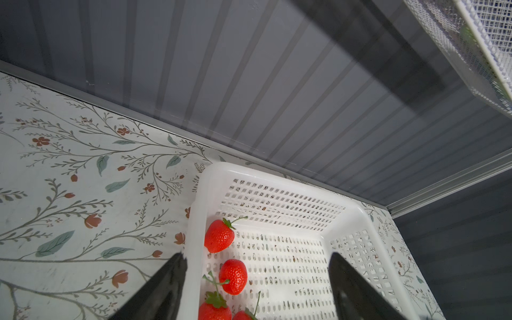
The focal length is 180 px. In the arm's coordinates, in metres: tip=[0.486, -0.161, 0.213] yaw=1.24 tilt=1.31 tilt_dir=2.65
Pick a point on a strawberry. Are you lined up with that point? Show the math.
Strawberry: pixel (219, 237)
Going straight down, the gripper lands at: (201, 296)
Gap right in the image ≈ 0.029 m
Gap up in the image ≈ 0.078 m
Image right, in the arm's axes = (cos(yaw), sin(yaw)) = (cos(1.24), sin(1.24)) = (0.325, 0.946)
Image up, in the arm's axes = (-sin(yaw), cos(yaw)) = (-0.946, 0.325)
Move = gap right × image right + gap up × image up = 0.029 × (0.325, 0.946) + 0.078 × (-0.946, 0.325) = (-0.064, 0.053) m
Target = tip + move = (0.486, -0.161) + (-0.064, 0.053) = (0.422, -0.108) m
Distance to move = √((-0.064)² + 0.053²) = 0.083 m
Lined up (within 0.02 m)? 0.083 ≥ 0.02, so no
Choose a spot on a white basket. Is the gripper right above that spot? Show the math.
White basket: pixel (304, 222)
Going straight down, the gripper lands at: (201, 296)
Gap right in the image ≈ 0.193 m
Gap up in the image ≈ 0.136 m
Image right, in the arm's axes = (cos(yaw), sin(yaw)) = (cos(1.24), sin(1.24)) = (0.325, 0.946)
Image up, in the arm's axes = (-sin(yaw), cos(yaw)) = (-0.946, 0.325)
Move = gap right × image right + gap up × image up = 0.193 × (0.325, 0.946) + 0.136 × (-0.946, 0.325) = (-0.066, 0.227) m
Target = tip + move = (0.486, -0.161) + (-0.066, 0.227) = (0.420, 0.066) m
Distance to move = √((-0.066)² + 0.227²) = 0.236 m
Lined up (within 0.02 m)? 0.236 ≥ 0.02, so no
